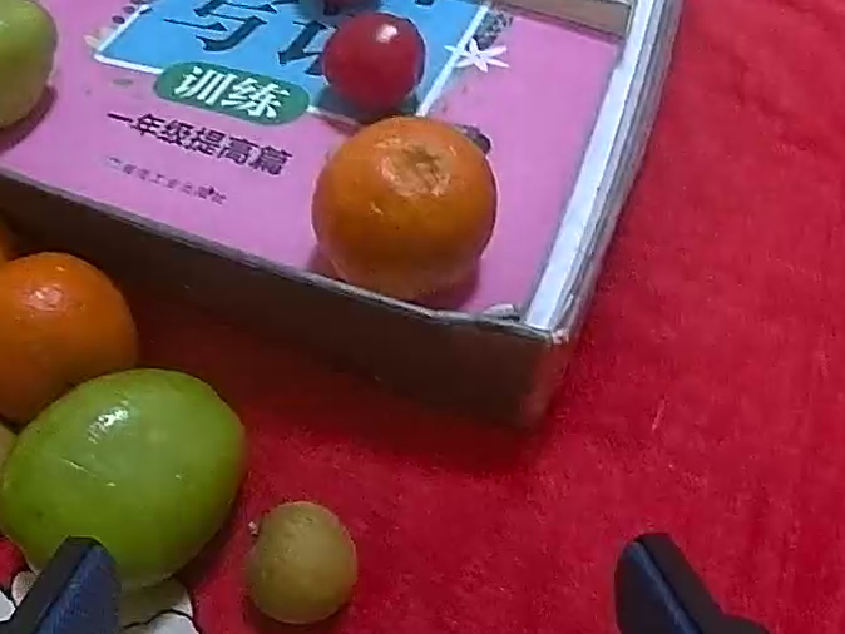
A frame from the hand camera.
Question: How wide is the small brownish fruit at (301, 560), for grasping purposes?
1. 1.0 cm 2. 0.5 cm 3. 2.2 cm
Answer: 3

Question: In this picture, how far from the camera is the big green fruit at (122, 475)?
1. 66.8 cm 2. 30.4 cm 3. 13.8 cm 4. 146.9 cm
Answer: 3

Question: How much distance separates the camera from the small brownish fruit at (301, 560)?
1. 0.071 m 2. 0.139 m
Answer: 2

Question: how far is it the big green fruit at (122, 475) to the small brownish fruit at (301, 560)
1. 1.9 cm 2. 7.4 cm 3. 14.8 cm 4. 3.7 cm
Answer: 4

